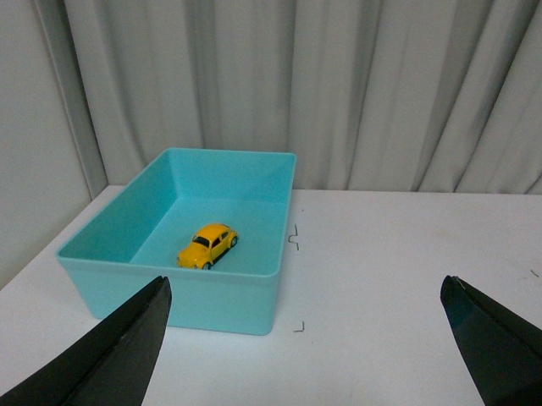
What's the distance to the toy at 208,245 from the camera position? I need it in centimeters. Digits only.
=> 44.9
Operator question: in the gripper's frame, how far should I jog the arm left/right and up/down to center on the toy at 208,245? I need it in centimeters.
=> left: 9.0, then down: 19.9
